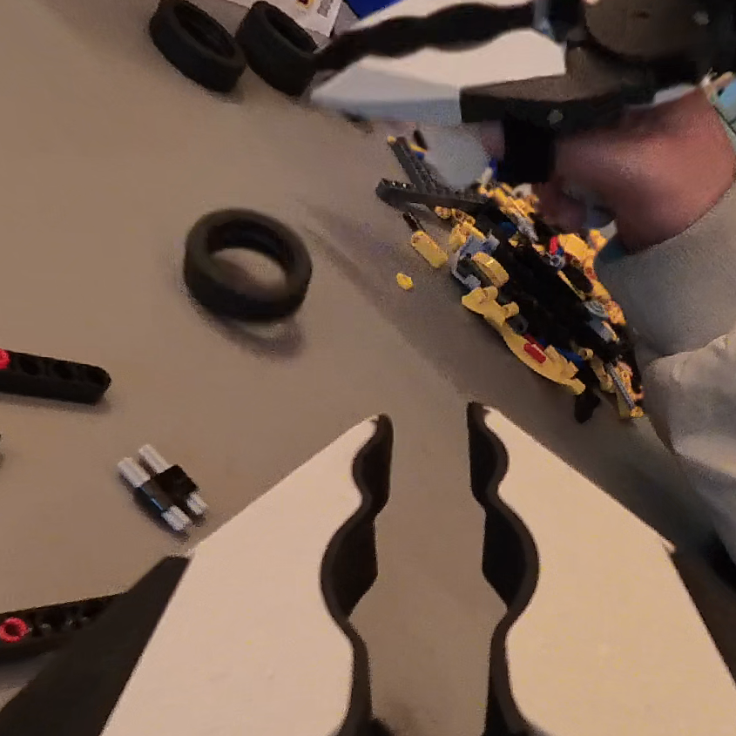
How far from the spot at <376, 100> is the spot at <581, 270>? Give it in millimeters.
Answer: 198 millimetres
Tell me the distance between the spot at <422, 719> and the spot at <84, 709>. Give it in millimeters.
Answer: 147 millimetres
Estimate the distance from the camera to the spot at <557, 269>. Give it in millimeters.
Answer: 441 millimetres
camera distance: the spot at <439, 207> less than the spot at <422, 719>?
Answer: No
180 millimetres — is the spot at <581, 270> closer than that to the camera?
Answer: No
